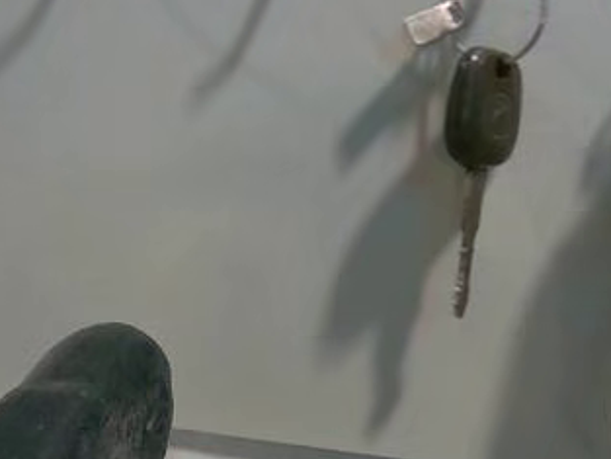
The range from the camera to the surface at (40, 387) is 3.2 inches.
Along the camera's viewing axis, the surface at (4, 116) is 10.1 inches out.
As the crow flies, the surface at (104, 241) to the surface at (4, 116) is 1.9 inches.
